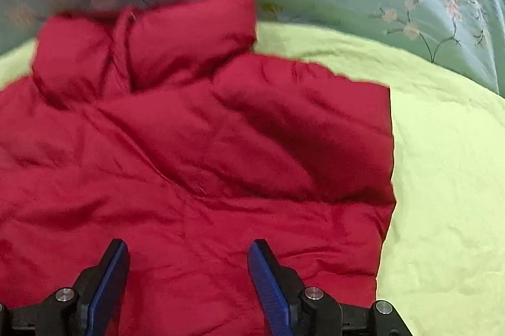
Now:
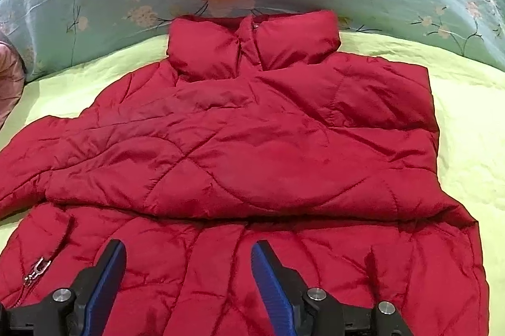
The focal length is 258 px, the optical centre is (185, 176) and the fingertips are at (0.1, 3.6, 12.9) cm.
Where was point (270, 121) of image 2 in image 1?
[83, 198]
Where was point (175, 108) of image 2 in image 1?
out of view
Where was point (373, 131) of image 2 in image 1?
[273, 205]
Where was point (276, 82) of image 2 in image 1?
[121, 120]
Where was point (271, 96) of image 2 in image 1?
[105, 146]
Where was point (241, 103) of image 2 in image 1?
[59, 160]
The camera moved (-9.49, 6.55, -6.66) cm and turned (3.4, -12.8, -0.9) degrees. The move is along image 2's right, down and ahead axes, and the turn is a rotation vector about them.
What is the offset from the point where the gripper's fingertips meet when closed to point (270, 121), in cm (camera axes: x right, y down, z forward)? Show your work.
In image 1: (83, 198)
Lens distortion: small
Corrected for the turn = (83, 198) rotated by (-3.4, 12.8, 0.9) degrees = (144, 211)
Shift in x = 144 - 270 = -126 px
Pixels from centre = 144 - 185 = -41 px
Depth = (focal length * move right - pixels from centre * move ahead) / shift = (258 * (-9.49) - (-41) * (-6.66)) / (-126) = (-2448.42 - 273.06) / (-126) = -2721.48 / (-126) = 21.6 cm
Right of the camera ~ 7.5 cm
Down from the camera ~ -4.9 cm
From the fingertips = (right, down, depth) - fingertips = (7.5, -4.9, 21.6) - (0.1, 3.6, 12.9) = (7.4, -8.5, 8.7) cm
Between the fingers? no
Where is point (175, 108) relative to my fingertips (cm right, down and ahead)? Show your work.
In image 1: out of view, so can't triangulate
Depth by eye ~ 25.2 cm
Right of the camera ~ -1.0 cm
Down from the camera ~ -6.9 cm
From the fingertips = (right, down, depth) - fingertips = (-1.0, -6.9, 25.2) - (0.1, 3.6, 12.9) = (-1.1, -10.5, 12.3) cm
Between the fingers? no
